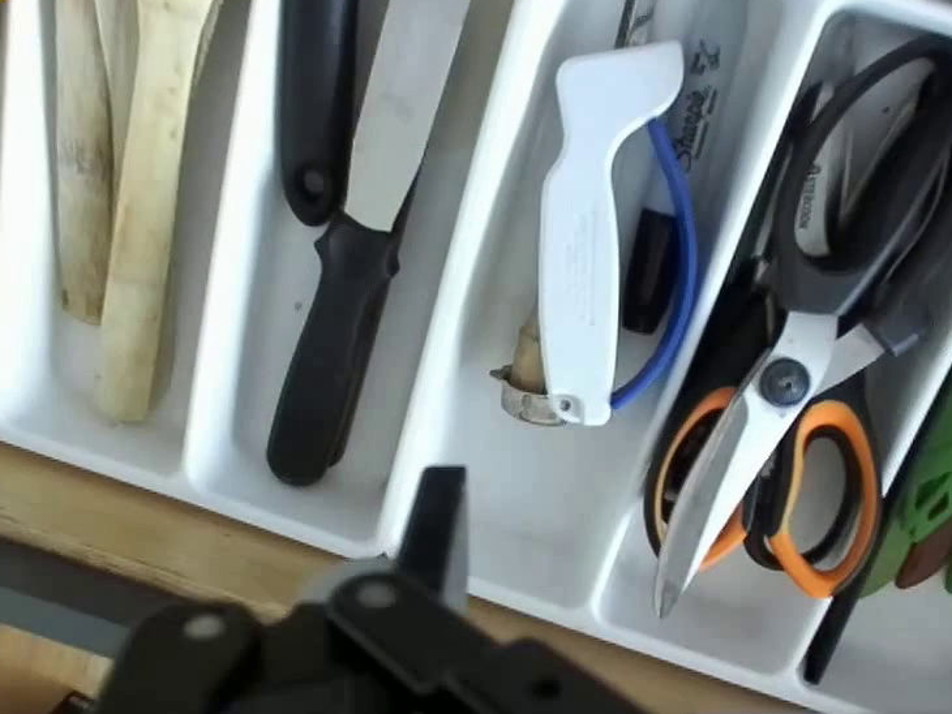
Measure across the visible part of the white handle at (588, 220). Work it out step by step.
True span ≈ 13.3 cm
Edge pixels: (550, 398), (625, 49)
Span in the image = √((625 − 550)² + (398 − 49)²) = 357 px
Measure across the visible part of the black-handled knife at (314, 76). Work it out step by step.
True span ≈ 2.9 cm
Edge pixels: (279, 75), (355, 78)
Span in the image = √((355 − 279)² + (78 − 75)²) = 76 px
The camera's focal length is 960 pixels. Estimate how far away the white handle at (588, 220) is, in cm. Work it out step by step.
Depth = focal length × true span / span in the image = 960 × 13.3 / 357 = 35.8 cm
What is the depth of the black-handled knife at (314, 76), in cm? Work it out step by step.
Depth = focal length × true span / span in the image = 960 × 2.9 / 76 = 36.6 cm
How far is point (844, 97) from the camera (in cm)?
34.2
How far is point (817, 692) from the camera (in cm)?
42.4
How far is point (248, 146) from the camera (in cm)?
37.5
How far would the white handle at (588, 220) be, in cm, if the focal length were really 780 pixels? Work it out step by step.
Depth = focal length × true span / span in the image = 780 × 13.3 / 357 = 29.1 cm
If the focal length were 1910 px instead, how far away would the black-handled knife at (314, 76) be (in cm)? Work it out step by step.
Depth = focal length × true span / span in the image = 1910 × 2.9 / 76 = 72.9 cm
